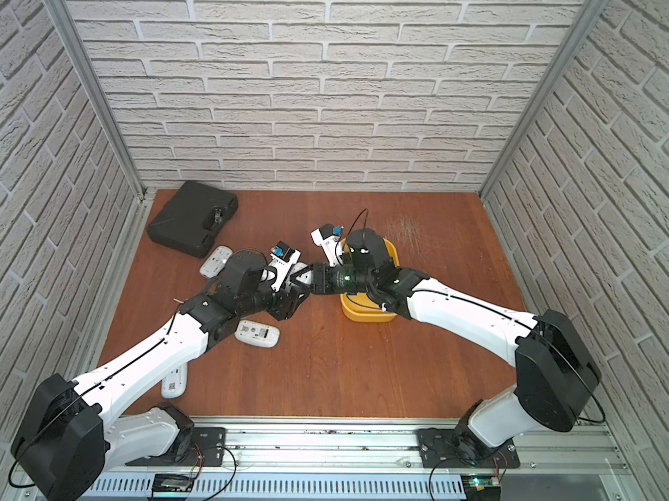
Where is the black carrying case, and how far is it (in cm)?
(188, 222), 107.0 cm
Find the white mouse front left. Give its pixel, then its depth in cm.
(175, 386), 81.5 cm
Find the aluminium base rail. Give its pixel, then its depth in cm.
(331, 458), 75.2 cm
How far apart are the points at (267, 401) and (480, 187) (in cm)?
98.4
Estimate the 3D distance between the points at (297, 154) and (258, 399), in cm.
71.4
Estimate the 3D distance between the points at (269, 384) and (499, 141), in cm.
97.3
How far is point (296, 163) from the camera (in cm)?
118.0
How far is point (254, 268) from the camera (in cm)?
61.1
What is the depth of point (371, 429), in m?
0.790
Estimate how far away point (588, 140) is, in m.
0.827
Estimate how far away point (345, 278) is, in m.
0.710
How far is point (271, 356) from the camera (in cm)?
88.0
